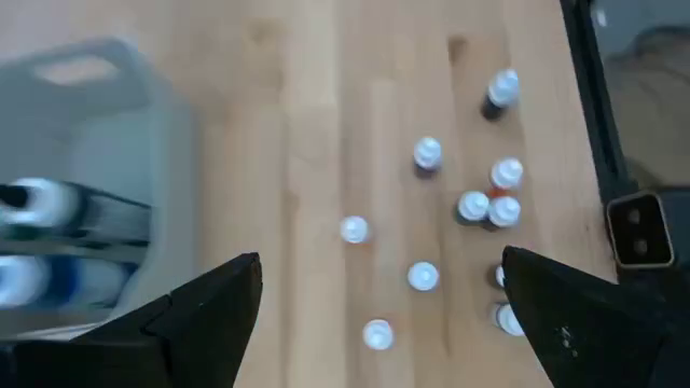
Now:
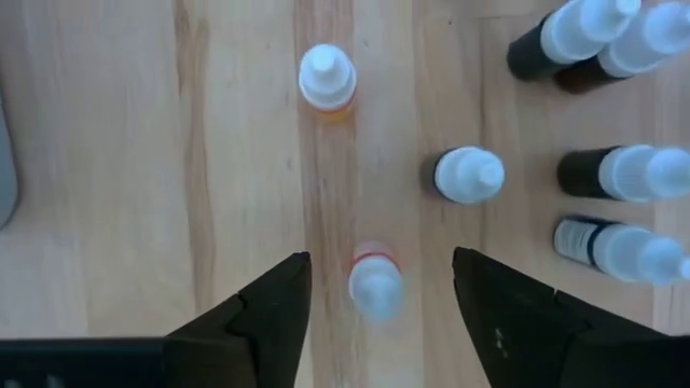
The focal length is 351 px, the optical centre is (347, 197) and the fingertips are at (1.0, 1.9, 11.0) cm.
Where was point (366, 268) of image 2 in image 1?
[373, 328]
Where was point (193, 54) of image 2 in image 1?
[290, 215]
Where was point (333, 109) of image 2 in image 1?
[357, 243]
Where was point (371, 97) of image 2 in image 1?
[380, 234]
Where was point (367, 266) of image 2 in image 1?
[373, 326]
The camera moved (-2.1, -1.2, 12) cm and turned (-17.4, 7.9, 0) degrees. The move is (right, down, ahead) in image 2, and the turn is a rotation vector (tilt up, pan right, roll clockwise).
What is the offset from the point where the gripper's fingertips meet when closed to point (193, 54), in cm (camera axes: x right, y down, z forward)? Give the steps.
In image 1: (290, 215)
Lens distortion: small
Corrected for the turn = (290, 215) rotated by (17.4, -7.9, 0) degrees = (236, 105)
Disparity in y = 105 - 54 = 51 px
Pixels from centre = 105 - 197 = -92 px
Depth = (focal length · move down - pixels from centre · move ahead) / disparity = (351 · (-1.2) - (-92) · 12) / 51 = (-421.2 - (-1104)) / 51 = 682.8 / 51 = 13.4 cm
Right of the camera = (x - centre x) · depth / focal length = (193 - 347) · 13.4 / 351 = -5.9 cm
Down from the camera = (y - centre y) · depth / focal length = (54 - 197) · 13.4 / 351 = -5.5 cm
From the fingertips = (right, down, depth) - fingertips = (-5.9, -5.5, 13.4) - (1.0, 1.9, 11.0) = (-6.9, -7.4, 2.4) cm
If I closed now, would that point be between the fingertips? no
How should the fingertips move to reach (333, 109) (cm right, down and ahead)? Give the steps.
In image 1: (357, 243)
Lens distortion: small, but there's too little parallax to triangulate reliably
Depth ≈ 10.9 cm
Right of the camera = (x - centre x) · depth / focal length = (333 - 347) · 10.9 / 351 = -0.4 cm
Down from the camera = (y - centre y) · depth / focal length = (109 - 197) · 10.9 / 351 = -2.7 cm
From the fingertips = (right, down, depth) - fingertips = (-0.4, -2.7, 10.9) - (1.0, 1.9, 11.0) = (-1.4, -4.6, -0.1) cm
If I closed now, would that point be between the fingertips? no
